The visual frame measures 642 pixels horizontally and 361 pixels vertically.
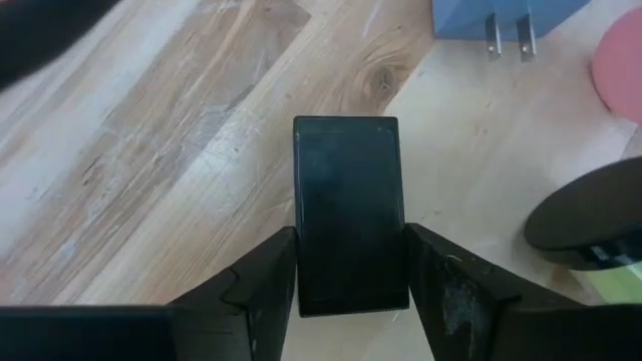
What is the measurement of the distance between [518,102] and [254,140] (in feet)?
0.341

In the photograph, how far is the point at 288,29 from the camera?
12.2cm

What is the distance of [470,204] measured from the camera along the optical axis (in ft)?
0.398

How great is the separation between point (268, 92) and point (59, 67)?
0.073 metres

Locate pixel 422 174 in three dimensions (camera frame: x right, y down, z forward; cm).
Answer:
(3.7, -0.3, 12.1)

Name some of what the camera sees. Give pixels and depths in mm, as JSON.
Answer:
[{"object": "small black rectangular block", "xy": [349, 191], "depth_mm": 103}, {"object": "wooden table", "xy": [150, 150], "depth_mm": 112}, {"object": "blue plug block", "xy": [502, 15], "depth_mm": 113}]

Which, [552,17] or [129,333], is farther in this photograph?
[552,17]

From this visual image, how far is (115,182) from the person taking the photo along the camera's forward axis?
11.0 cm

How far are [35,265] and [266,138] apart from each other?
86 millimetres

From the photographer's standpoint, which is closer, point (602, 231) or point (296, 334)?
point (602, 231)

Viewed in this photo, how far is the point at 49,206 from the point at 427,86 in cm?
14.0

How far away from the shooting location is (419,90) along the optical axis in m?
0.124

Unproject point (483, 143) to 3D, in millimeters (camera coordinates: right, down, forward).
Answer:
(62, -15, 124)

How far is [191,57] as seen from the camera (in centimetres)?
11.7

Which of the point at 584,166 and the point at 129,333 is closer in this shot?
the point at 129,333

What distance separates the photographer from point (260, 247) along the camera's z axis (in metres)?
0.086

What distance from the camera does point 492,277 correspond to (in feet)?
0.224

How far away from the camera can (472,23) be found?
0.119 m
